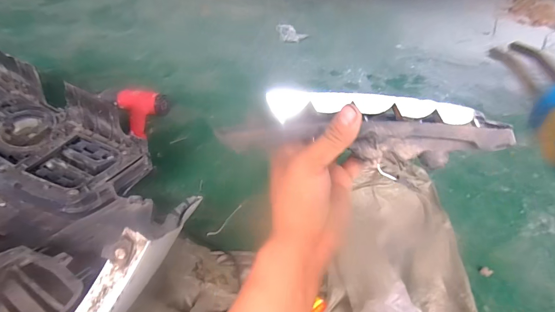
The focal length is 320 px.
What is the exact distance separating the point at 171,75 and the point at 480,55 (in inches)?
50.51

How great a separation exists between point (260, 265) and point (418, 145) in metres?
0.168

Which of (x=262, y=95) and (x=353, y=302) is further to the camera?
(x=262, y=95)

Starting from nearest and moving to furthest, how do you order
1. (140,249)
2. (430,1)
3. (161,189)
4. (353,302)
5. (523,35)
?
(140,249)
(353,302)
(161,189)
(523,35)
(430,1)

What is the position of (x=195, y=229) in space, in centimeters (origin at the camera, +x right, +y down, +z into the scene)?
(-19.6, 17.5, 77.4)

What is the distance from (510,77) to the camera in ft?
4.123

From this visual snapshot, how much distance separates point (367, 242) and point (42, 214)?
0.763 m

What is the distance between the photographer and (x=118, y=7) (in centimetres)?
157.5

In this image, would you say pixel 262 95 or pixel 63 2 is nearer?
pixel 262 95

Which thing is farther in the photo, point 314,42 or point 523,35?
point 523,35

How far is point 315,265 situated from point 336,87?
3.516 ft

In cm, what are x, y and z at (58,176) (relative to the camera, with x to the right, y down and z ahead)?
(-54.1, 5.2, 80.1)

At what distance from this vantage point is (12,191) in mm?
794

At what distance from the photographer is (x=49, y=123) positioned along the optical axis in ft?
3.039

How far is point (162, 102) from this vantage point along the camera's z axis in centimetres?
105.2

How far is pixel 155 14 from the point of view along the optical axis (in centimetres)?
157.0

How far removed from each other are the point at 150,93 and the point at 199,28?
657 millimetres

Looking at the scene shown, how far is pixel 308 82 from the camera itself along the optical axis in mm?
1234

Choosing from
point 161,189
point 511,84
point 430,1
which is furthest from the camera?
point 430,1

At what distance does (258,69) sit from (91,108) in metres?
0.622

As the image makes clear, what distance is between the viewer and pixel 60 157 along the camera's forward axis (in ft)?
2.809

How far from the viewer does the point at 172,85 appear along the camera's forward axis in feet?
3.709

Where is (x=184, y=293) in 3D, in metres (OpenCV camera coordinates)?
(-0.183, 0.273, 0.643)
